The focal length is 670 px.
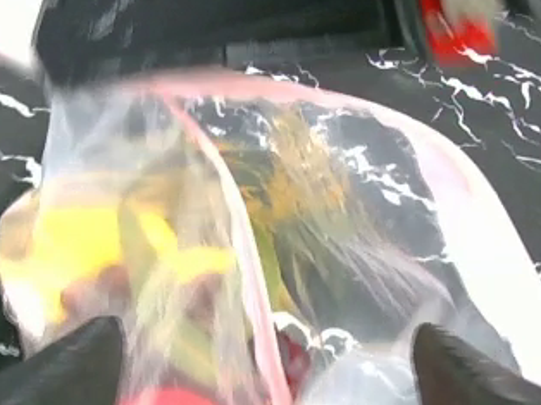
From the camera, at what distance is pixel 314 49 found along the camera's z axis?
10.8 cm

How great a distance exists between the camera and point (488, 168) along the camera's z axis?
514 millimetres

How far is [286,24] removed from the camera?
10.9 centimetres

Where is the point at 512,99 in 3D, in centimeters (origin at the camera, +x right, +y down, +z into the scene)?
(19.3, -8.2, 53.9)

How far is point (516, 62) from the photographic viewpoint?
551mm

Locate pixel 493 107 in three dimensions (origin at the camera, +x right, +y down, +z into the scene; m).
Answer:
(0.175, -0.074, 0.533)

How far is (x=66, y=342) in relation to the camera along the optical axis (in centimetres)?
12.4

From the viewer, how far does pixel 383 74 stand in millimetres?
527

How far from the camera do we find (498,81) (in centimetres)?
54.2

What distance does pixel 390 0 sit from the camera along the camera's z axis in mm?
91

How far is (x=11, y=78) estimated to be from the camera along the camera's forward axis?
47.3 centimetres

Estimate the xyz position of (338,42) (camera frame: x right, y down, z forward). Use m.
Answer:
(0.010, -0.024, 0.105)
